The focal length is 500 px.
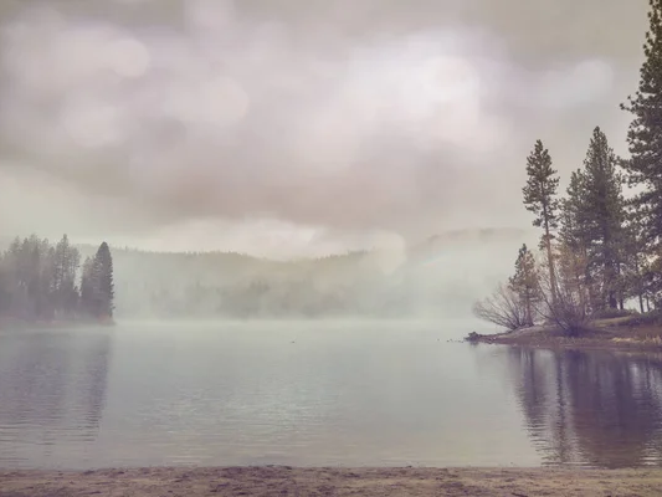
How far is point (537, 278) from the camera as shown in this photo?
2395 inches

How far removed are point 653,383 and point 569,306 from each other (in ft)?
103

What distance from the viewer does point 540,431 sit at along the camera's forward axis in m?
17.0

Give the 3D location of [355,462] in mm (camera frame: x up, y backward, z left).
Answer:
(-5970, -13797, -700)

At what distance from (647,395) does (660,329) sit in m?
29.5

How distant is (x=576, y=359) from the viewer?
4077 centimetres

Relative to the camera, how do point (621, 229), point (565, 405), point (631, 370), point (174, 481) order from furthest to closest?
point (621, 229) > point (631, 370) > point (565, 405) > point (174, 481)

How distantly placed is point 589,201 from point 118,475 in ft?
217

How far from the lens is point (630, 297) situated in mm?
47927

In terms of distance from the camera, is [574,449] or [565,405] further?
[565,405]

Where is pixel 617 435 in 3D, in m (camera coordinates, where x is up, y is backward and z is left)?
(-6.09, -15.85, -9.35)

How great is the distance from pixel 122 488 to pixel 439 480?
22.9ft

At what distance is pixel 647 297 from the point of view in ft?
143

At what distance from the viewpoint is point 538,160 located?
67990mm

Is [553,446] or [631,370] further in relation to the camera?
[631,370]

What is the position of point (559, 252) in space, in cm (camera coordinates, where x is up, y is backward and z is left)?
(-56, -6294, -2946)

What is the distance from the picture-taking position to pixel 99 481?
11.5 m

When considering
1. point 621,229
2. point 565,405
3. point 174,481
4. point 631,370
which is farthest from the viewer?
point 621,229

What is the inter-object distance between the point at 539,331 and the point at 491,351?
1147cm

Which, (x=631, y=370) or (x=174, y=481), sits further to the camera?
(x=631, y=370)

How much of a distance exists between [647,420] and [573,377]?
43.9 ft

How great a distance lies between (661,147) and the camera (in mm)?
42107

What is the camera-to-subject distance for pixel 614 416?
18863 millimetres
